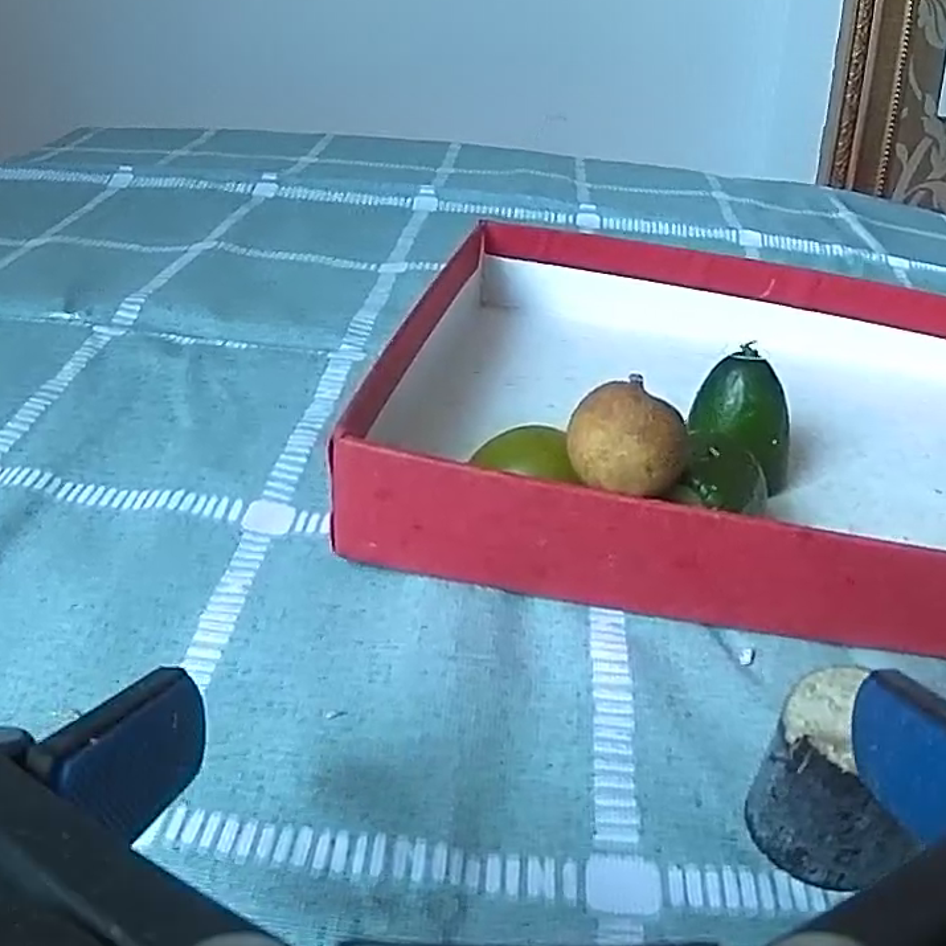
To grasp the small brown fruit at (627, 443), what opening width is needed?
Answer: 2.6 cm.
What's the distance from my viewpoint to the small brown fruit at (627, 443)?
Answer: 20.9 cm.
